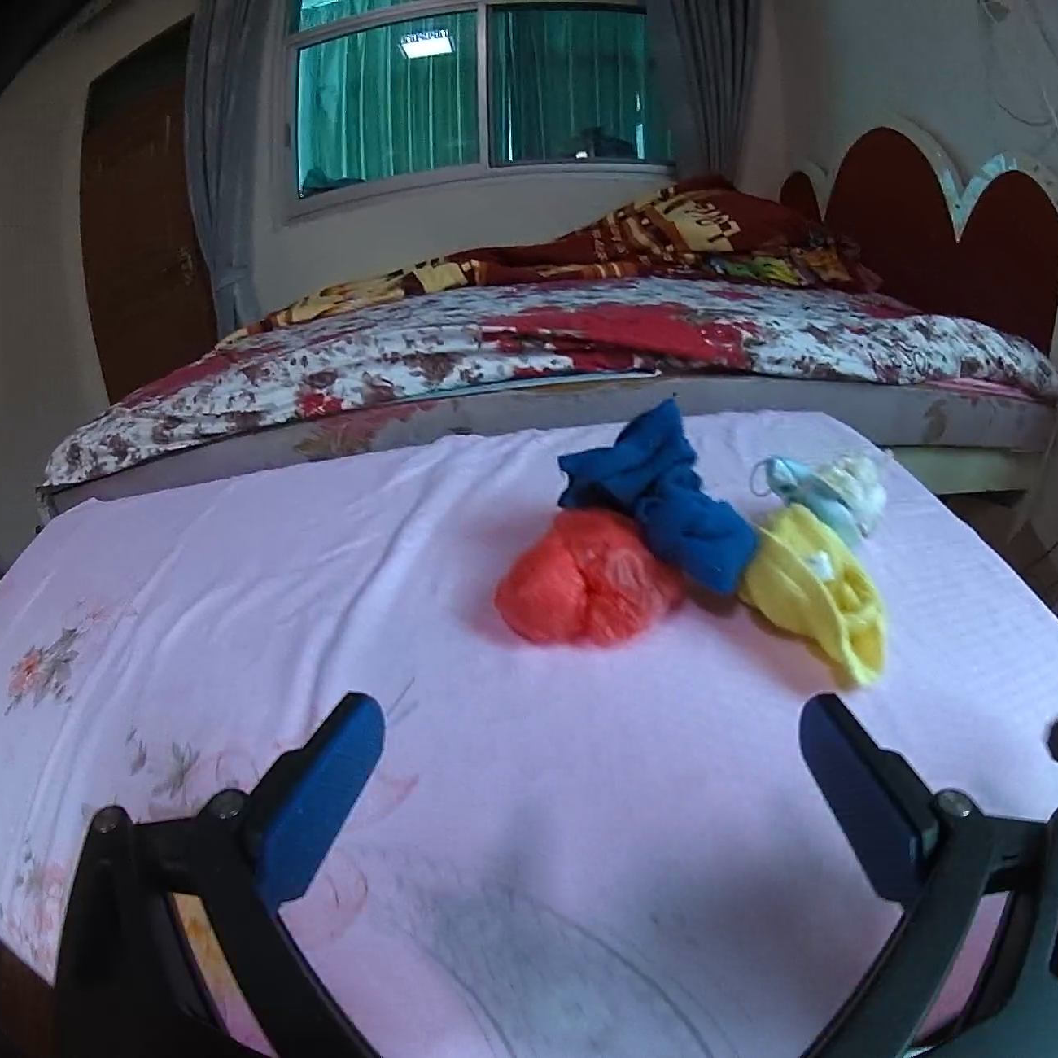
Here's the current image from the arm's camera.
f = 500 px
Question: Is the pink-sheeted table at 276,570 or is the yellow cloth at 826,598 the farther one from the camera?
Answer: pink-sheeted table

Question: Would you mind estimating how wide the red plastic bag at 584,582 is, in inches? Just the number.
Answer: 3.2

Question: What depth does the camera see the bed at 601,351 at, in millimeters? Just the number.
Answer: 545

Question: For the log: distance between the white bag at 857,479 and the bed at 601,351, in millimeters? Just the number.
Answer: 357

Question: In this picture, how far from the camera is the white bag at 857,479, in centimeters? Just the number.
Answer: 28.6

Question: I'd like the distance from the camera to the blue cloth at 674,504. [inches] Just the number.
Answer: 10.1

